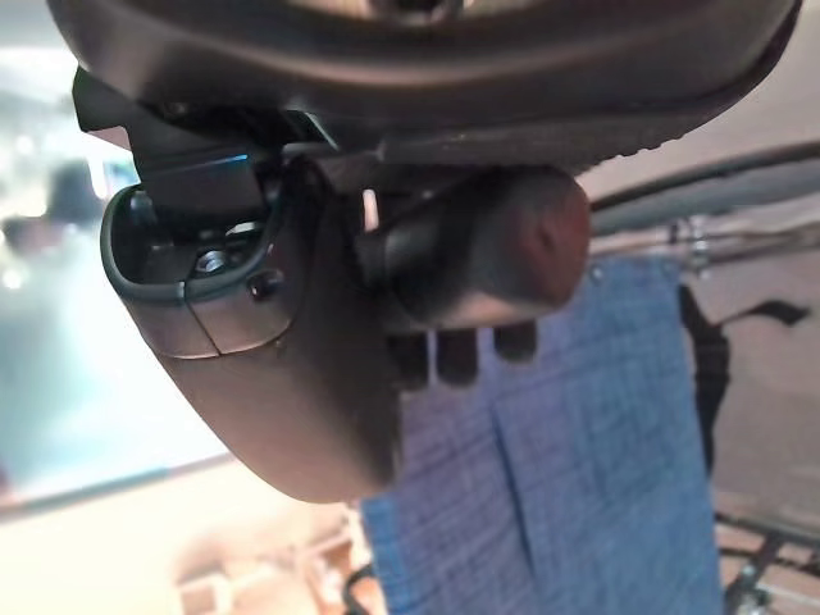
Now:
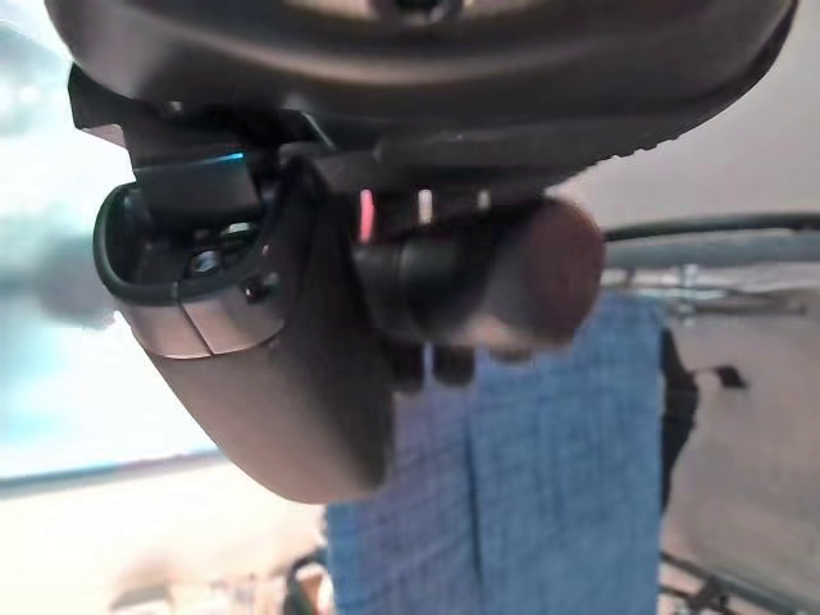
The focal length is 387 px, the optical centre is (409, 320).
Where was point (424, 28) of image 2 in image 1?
on the gripper
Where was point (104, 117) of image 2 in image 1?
on the gripper
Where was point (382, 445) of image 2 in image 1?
on the gripper
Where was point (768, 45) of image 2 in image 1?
on the gripper
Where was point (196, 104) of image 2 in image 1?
on the gripper
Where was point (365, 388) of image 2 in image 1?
on the gripper
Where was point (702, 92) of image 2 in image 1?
on the gripper
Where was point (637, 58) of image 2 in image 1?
on the gripper
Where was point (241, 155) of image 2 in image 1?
on the gripper
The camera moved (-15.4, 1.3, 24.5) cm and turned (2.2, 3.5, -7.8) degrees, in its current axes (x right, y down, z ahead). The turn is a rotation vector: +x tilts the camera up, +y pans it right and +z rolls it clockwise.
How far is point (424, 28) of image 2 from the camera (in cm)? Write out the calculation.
Match in image 1: it moves with the camera, so can't triangulate
Depth by eye ≈ 4.4 cm
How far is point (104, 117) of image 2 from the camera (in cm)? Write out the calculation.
Match in image 1: it moves with the camera, so can't triangulate
Depth by eye ≈ 5.9 cm
